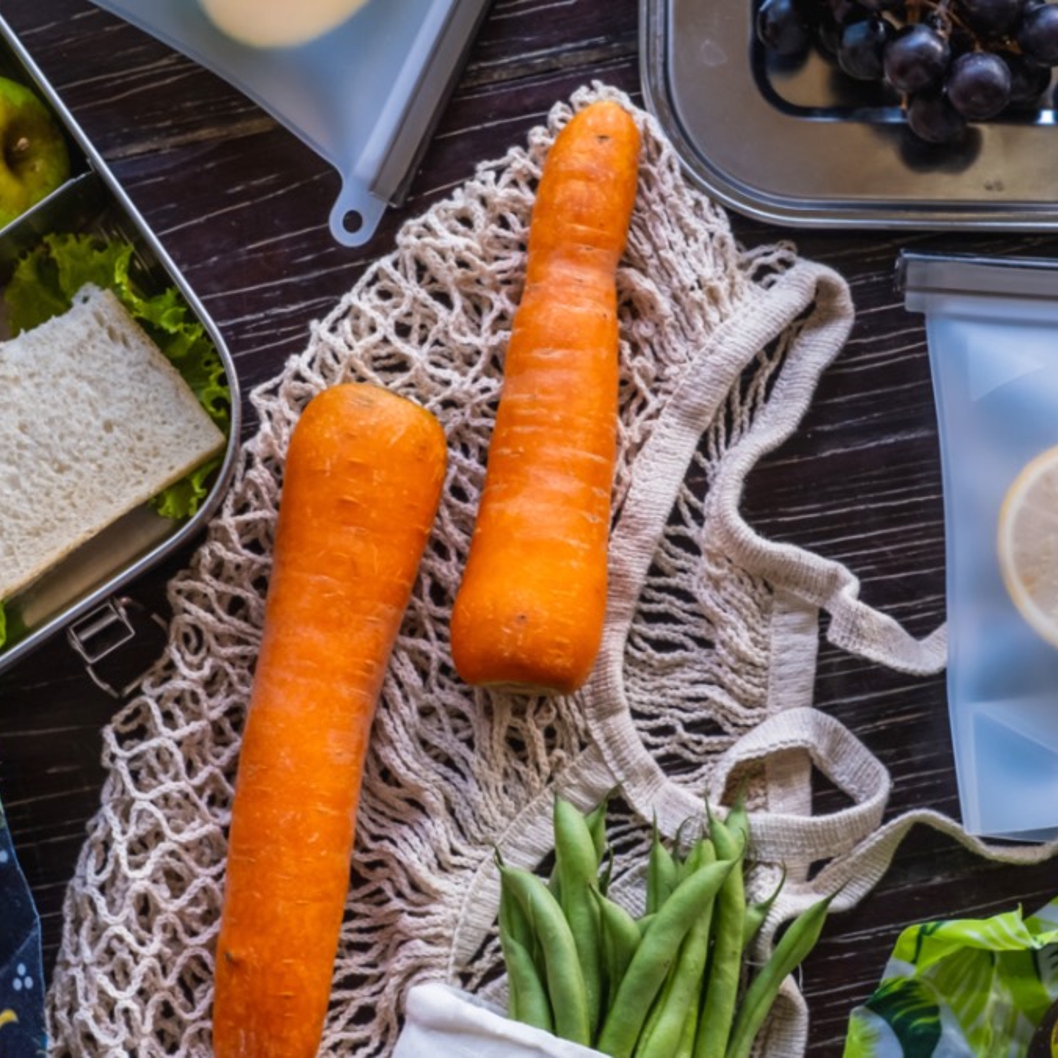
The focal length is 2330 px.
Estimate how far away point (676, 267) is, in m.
0.757
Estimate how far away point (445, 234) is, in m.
0.756
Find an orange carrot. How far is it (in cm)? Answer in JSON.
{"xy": [552, 430], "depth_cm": 73.8}
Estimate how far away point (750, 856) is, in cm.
74.9
